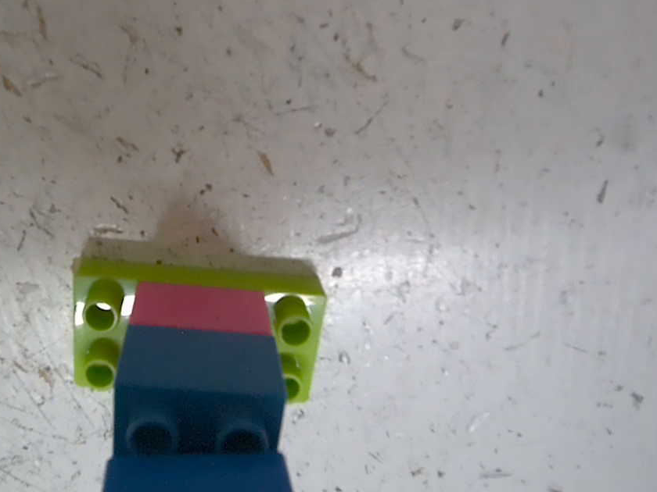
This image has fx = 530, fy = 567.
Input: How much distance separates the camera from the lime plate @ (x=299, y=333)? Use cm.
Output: 13.3 cm
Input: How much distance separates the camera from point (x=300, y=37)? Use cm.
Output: 11.8 cm
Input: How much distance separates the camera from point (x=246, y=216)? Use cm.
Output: 13.0 cm
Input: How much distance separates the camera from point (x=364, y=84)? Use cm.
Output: 12.5 cm
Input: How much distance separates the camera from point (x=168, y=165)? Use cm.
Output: 12.1 cm
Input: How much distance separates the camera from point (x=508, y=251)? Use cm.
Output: 15.0 cm
